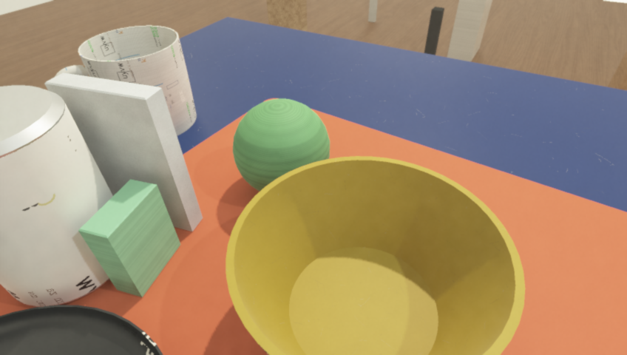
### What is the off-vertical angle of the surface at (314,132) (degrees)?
39 deg

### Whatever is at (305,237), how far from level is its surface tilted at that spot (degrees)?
65 deg

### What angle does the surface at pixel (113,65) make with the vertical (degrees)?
1 deg

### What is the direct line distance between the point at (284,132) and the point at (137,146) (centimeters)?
8.9cm

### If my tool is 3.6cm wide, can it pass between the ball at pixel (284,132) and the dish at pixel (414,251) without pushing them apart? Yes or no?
no

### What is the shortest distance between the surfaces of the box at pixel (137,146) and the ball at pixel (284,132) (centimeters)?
3.3cm

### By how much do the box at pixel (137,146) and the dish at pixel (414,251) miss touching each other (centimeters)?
6.1cm

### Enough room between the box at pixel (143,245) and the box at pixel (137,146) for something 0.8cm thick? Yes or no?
yes

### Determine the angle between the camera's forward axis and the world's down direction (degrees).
49 deg

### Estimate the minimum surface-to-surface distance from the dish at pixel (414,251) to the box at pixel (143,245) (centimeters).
6.1cm

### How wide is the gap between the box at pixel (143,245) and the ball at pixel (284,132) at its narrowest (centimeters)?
5.6cm

